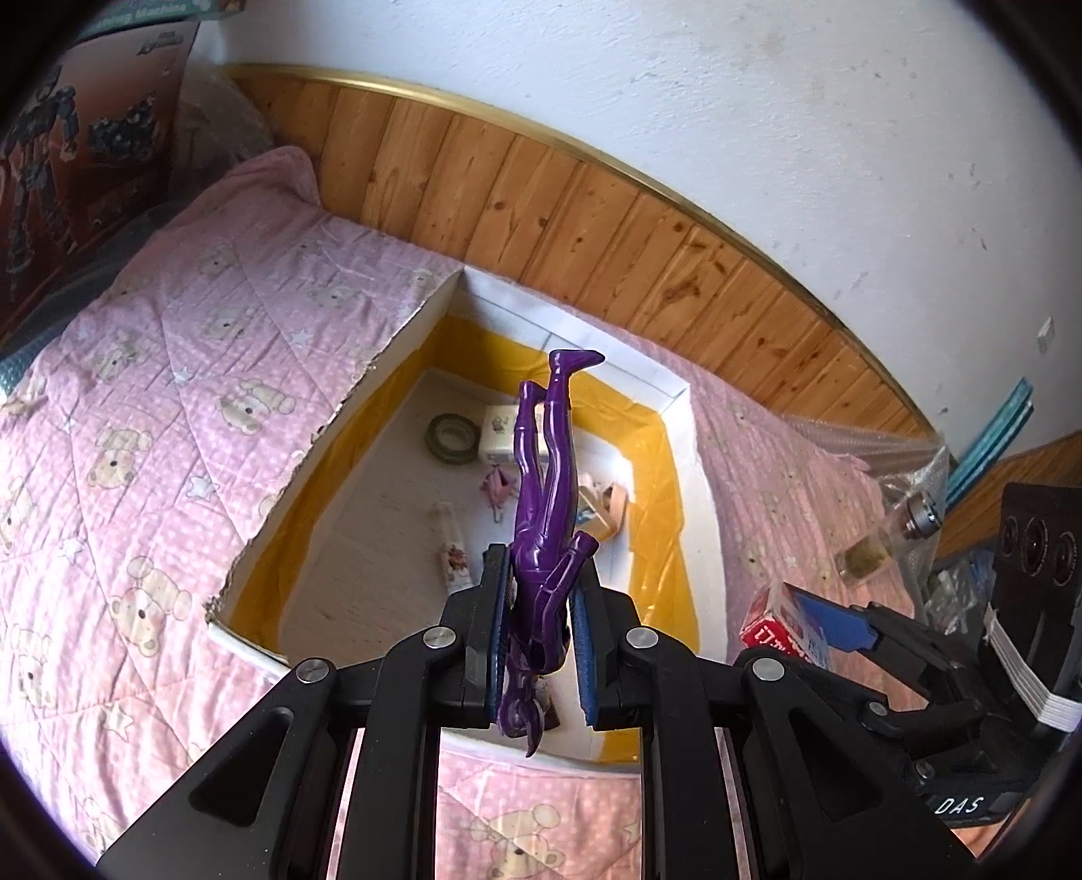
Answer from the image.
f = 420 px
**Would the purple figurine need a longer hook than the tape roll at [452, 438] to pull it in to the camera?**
No

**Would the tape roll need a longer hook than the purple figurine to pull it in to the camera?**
Yes

